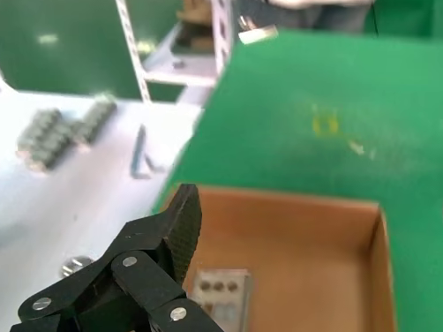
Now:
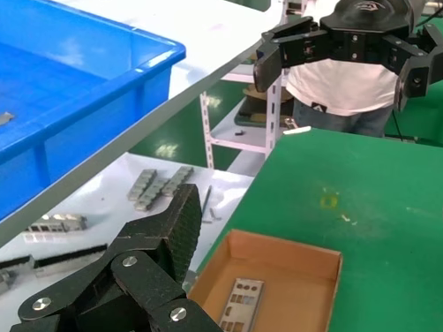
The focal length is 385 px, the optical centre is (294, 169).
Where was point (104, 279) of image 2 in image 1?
on the gripper
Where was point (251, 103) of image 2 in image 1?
[189, 28]
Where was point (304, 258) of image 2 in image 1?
[315, 220]
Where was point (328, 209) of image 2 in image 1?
[327, 136]
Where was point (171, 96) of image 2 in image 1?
out of view
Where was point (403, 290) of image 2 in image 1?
out of view
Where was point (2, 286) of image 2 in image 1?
out of view
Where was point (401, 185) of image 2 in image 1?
[423, 95]
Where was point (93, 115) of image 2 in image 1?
out of view
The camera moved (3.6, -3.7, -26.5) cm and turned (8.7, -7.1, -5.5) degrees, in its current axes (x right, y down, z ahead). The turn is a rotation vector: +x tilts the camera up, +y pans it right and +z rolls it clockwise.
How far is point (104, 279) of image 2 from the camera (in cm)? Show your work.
Same point in image 1: it moves with the camera, so can't triangulate
Estimated depth ≈ 10.6 cm
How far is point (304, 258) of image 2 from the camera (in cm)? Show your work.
Same point in image 1: (315, 220)
Lens distortion: small
Without the rotation = (315, 220) rotated by (-8.7, 7.1, 5.5) degrees = (357, 287)
Disparity in x = 357 - 304 = 53 px
Pixels from centre = 357 - 294 = 63 px
Depth = (focal length × move right - pixels from centre × move ahead) / disparity = (385 × 3.6 - 63 × (-26.5)) / 53 = (1386 - (-1669.5)) / 53 = 3055.5 / 53 = 57.7 cm
